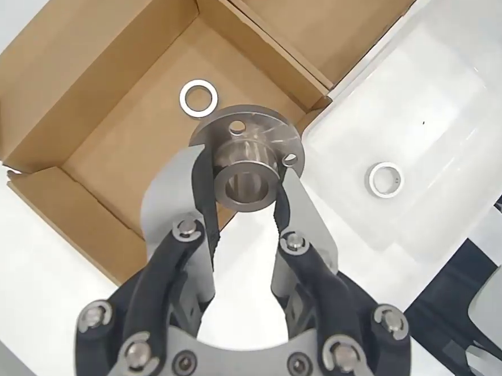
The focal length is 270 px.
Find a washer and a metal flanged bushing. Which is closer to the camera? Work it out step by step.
Washer: pixel (383, 178), depth: about 36.9 cm
Metal flanged bushing: pixel (252, 141), depth: about 11.9 cm
Depths: 11.9 < 36.9
Closer to the camera: metal flanged bushing
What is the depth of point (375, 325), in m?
0.072
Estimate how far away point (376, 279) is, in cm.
37.5
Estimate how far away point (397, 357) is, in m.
0.066
